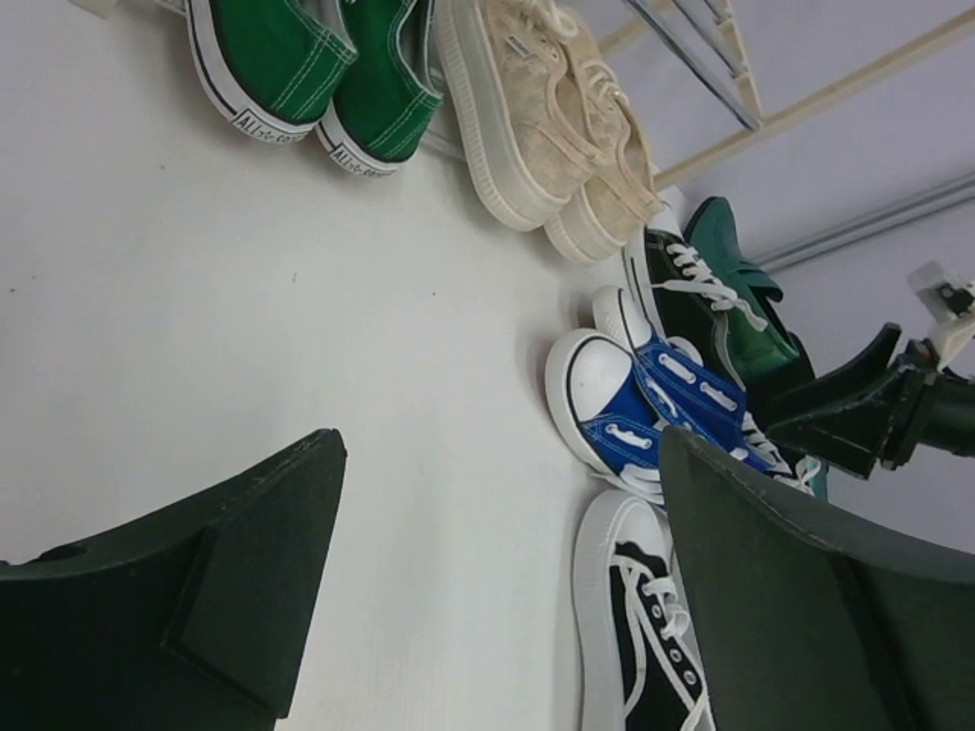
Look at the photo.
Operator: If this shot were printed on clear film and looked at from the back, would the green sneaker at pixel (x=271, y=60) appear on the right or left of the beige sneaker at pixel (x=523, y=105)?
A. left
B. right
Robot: B. right
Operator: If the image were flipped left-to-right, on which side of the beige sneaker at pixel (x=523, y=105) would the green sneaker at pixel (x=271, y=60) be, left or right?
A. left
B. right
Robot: B. right
